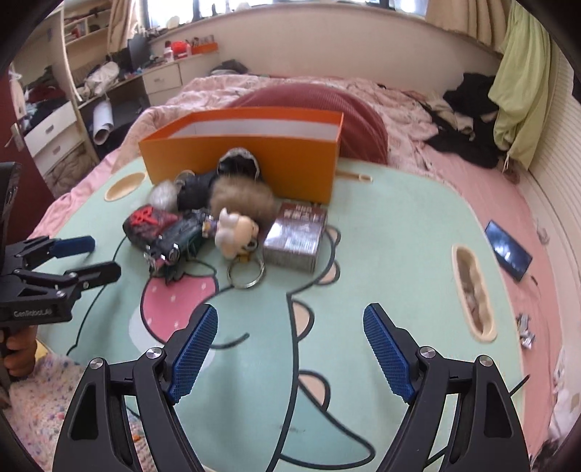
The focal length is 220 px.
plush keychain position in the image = <234, 230>
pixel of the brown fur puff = <243, 197>
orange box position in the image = <296, 163>
